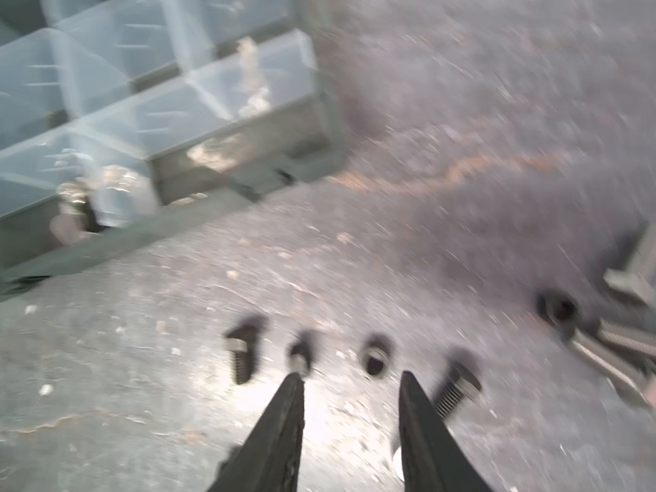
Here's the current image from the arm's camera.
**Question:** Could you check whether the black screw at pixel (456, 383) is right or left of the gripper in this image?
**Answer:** Right.

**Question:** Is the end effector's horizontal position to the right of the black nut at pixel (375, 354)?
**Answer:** No.

